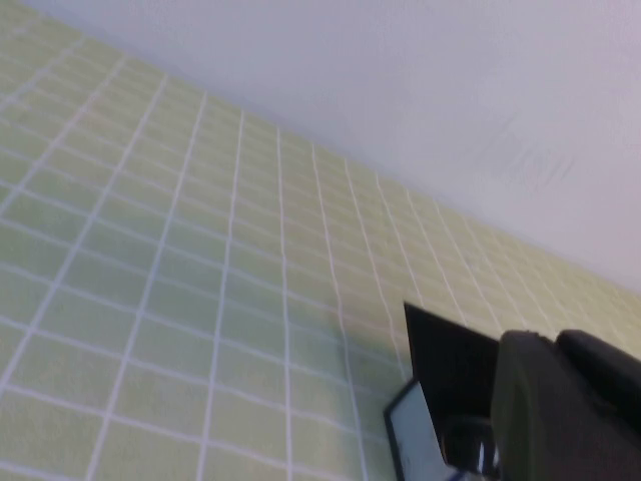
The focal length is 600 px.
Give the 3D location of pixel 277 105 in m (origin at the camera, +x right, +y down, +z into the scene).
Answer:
(-0.047, -0.174, 0.735)

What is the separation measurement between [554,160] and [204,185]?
49.2 centimetres

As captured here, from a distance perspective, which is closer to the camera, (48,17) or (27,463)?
(27,463)

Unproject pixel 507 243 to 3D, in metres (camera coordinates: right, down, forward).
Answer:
(0.265, -0.008, 0.845)

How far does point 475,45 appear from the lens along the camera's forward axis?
27.49 inches

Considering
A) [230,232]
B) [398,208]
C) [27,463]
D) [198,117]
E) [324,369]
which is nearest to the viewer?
[27,463]

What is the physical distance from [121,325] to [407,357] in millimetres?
220

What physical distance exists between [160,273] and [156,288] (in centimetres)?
1.7

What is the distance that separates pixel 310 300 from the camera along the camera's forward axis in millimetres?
457

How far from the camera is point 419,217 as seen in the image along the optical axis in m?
0.74

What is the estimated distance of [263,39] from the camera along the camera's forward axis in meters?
0.69

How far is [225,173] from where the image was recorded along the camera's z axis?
56.6 centimetres

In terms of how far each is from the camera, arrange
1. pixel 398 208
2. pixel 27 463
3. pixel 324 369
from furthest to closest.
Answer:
1. pixel 398 208
2. pixel 324 369
3. pixel 27 463

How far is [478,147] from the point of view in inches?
30.69

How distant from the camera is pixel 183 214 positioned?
46.6 cm

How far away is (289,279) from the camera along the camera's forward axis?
468 millimetres

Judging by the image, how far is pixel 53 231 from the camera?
373 mm

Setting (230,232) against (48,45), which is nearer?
(230,232)

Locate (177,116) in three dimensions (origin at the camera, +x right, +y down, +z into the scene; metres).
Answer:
(-0.142, -0.135, 0.619)

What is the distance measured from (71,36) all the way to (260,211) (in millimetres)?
309

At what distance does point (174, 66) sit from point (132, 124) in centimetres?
18.1

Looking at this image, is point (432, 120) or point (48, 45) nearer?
point (48, 45)

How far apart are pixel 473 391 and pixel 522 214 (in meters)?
0.53
